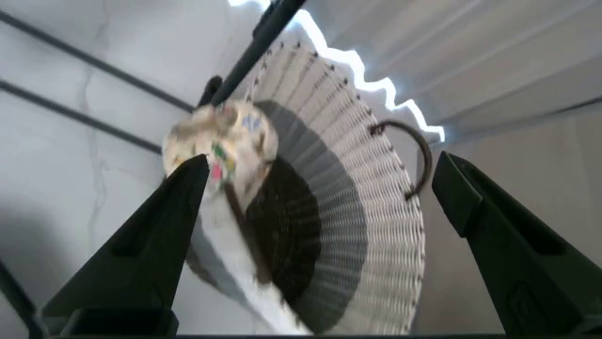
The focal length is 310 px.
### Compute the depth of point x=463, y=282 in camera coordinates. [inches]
41.3

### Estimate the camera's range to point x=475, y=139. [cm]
120.8

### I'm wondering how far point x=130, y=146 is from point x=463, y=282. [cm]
113.3

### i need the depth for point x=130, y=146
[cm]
72.8

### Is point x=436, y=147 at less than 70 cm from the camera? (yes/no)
no

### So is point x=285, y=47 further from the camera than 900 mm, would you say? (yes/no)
no

